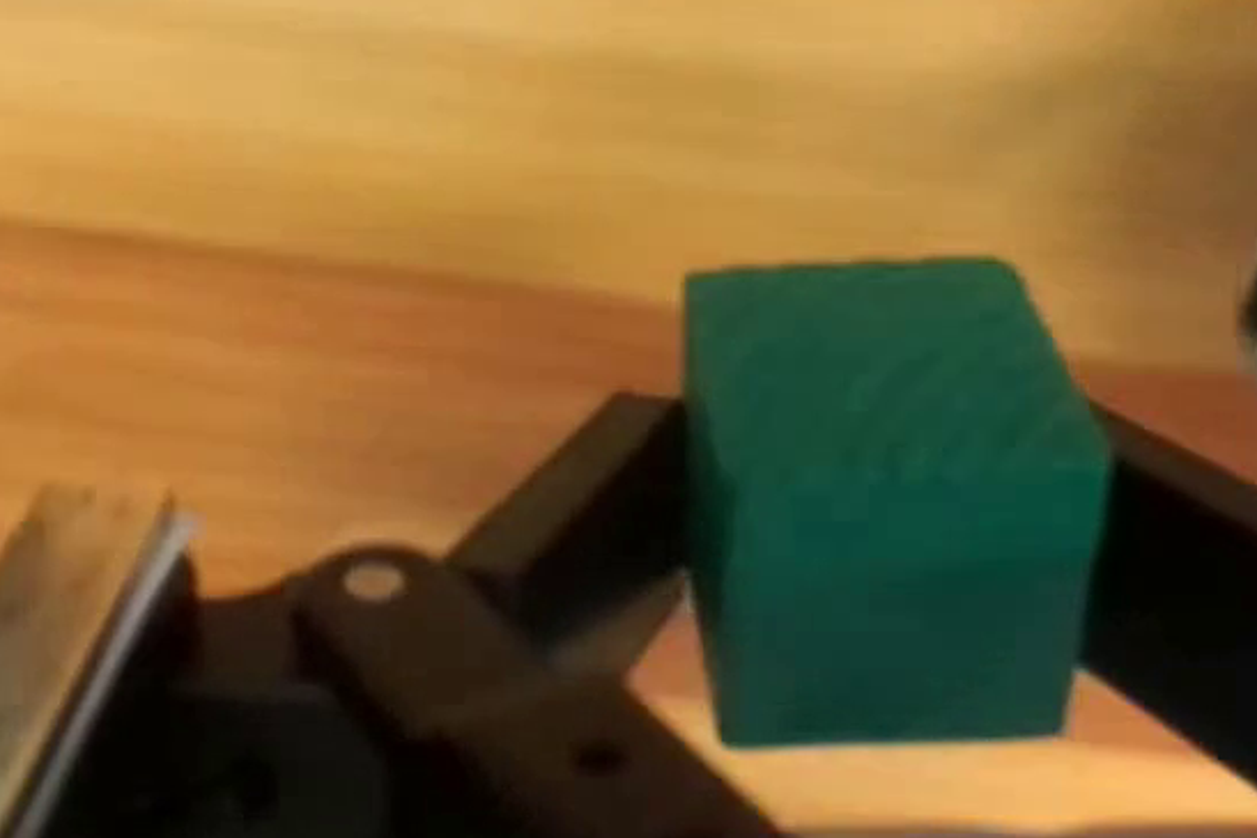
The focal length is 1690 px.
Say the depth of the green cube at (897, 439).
13.4 cm, roughly.
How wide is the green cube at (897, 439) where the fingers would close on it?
Close to 3.2 cm.
